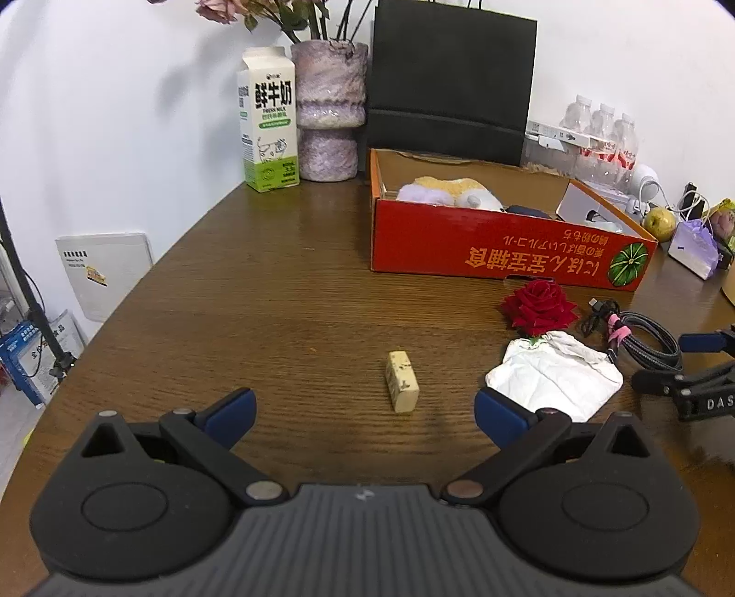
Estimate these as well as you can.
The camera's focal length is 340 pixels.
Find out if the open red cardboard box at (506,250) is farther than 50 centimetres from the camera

No.

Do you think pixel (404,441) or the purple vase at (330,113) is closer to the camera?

pixel (404,441)

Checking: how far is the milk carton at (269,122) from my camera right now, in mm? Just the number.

447

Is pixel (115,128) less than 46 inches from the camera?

Yes.

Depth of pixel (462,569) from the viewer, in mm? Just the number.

39

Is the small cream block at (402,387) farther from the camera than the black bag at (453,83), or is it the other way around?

black bag

